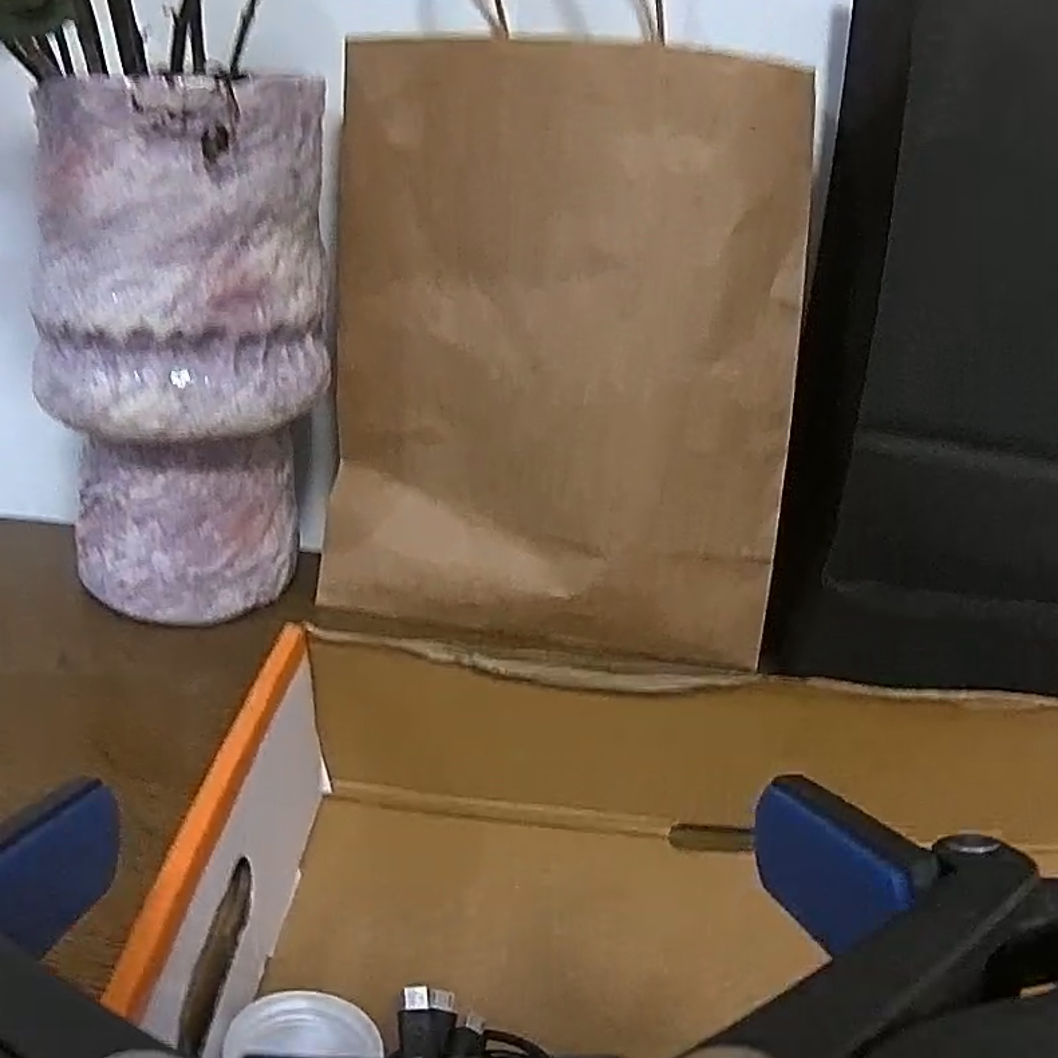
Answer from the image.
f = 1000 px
**Question:** 16 cm wide hole, the purple vase pass or not
**Answer:** yep

**Question:** Depth of the brown paper bag from the viewer? Roughly is fine.
**Answer:** Roughly 40 cm from the viewpoint.

